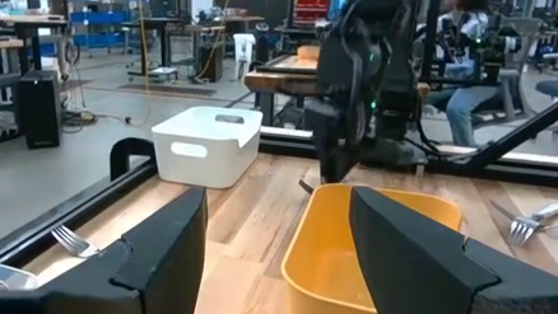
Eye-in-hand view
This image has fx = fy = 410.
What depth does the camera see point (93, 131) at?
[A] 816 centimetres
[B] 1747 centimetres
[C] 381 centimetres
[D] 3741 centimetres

C

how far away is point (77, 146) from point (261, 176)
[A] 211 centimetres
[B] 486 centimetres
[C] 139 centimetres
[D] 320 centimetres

D

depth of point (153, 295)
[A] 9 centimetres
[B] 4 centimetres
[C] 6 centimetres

C

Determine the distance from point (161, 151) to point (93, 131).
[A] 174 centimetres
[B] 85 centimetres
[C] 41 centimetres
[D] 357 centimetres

D

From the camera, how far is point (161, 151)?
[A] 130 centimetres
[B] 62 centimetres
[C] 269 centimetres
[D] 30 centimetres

B

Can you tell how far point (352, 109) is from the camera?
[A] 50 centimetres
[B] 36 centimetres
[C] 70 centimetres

A

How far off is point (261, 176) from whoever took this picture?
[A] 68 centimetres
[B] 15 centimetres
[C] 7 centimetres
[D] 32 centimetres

A

